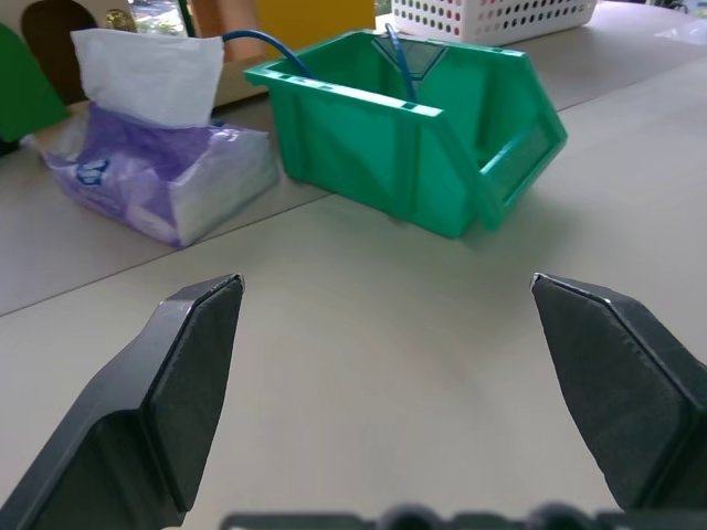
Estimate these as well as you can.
The depth of the point at (177, 496) is 68 millimetres.
The nearer to the camera, of the point at (505, 241) and the point at (157, 320), is the point at (157, 320).
Judging by eye, the point at (222, 170) is 267 millimetres from the camera.
The distance between the lens and the point at (662, 427) is 63 millimetres.
